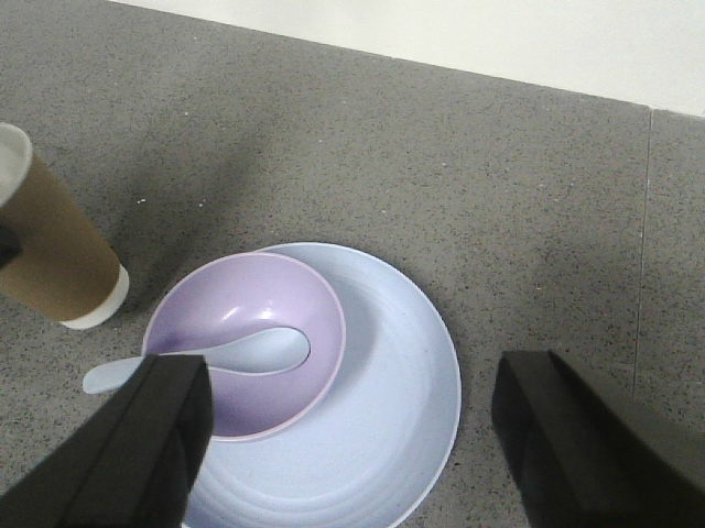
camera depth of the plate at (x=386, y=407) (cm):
38
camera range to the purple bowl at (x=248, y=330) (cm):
41
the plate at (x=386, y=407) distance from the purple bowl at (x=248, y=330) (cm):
12
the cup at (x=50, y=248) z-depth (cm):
32
